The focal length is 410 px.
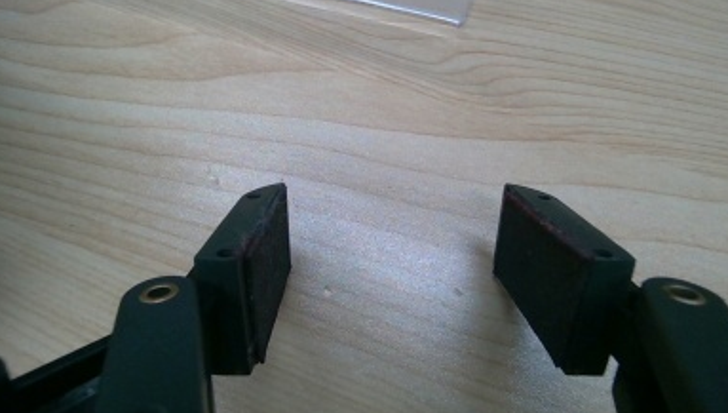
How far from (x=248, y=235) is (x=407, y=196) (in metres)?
0.06

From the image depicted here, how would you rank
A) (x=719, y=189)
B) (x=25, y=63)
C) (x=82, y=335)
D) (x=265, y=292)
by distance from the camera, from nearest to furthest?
1. (x=265, y=292)
2. (x=82, y=335)
3. (x=719, y=189)
4. (x=25, y=63)

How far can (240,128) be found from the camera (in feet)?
0.43

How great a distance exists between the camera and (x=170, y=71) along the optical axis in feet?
0.47

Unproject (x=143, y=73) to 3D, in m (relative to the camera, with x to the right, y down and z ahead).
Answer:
(-0.078, -0.047, 0.144)

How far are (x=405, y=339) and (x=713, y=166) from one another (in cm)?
11.1

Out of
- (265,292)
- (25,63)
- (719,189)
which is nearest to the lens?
(265,292)

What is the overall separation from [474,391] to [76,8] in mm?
194

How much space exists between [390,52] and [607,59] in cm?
7.9

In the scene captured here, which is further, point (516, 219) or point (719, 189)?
point (719, 189)

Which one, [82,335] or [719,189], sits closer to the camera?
[82,335]

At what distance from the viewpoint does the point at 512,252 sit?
0.291ft

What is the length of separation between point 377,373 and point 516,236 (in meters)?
0.04

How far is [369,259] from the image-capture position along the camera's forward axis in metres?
0.11

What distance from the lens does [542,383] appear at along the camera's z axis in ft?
0.32

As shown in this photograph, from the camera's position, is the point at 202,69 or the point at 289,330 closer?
the point at 289,330

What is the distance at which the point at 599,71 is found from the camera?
0.479ft

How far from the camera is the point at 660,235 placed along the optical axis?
11.6 cm

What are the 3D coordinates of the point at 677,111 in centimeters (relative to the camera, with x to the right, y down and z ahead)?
(10.5, -3.2, 13.8)

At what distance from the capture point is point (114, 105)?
137 mm

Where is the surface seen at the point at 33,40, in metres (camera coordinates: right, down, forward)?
(-0.123, -0.062, 0.151)

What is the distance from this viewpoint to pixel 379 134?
131 mm

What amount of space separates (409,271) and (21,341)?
0.10m
